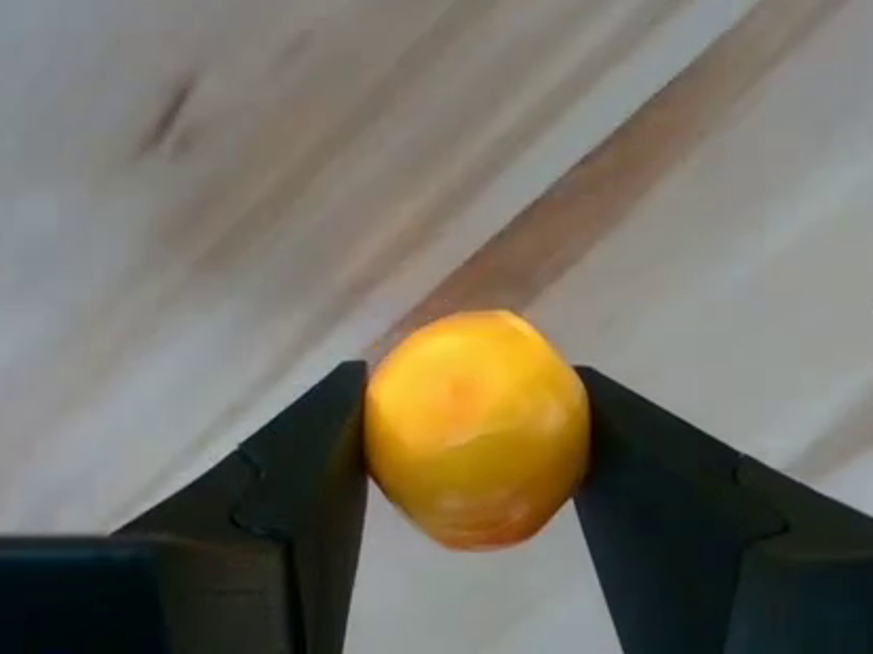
[request] Jaw opening for the small orange-yellow fruit? Report lengths in cm.
[reply] 2.9 cm.
